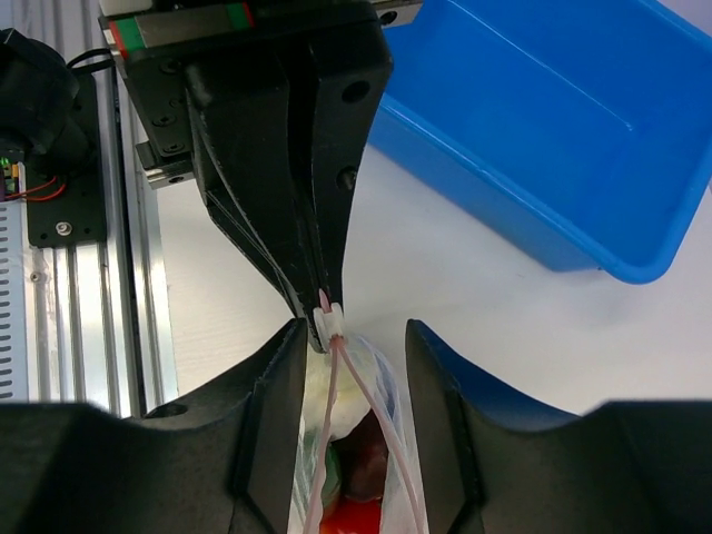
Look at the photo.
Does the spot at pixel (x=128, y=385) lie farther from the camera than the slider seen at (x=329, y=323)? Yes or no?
yes

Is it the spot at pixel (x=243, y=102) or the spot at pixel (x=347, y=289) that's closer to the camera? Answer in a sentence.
In this photo, of the spot at pixel (x=243, y=102) and the spot at pixel (x=347, y=289), the one closer to the camera is the spot at pixel (x=243, y=102).

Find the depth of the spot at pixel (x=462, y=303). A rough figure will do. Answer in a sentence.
The distance between the lens and the spot at pixel (x=462, y=303) is 19in.

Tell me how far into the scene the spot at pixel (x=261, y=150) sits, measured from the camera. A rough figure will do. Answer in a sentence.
The spot at pixel (x=261, y=150) has a depth from the camera of 4in.

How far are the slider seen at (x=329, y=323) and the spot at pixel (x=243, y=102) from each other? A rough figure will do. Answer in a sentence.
The segment joining the slider seen at (x=329, y=323) and the spot at pixel (x=243, y=102) has a length of 4in.

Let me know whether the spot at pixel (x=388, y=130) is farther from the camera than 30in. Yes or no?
no

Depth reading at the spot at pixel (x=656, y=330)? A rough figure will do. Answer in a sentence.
The spot at pixel (x=656, y=330) sits 21in from the camera.

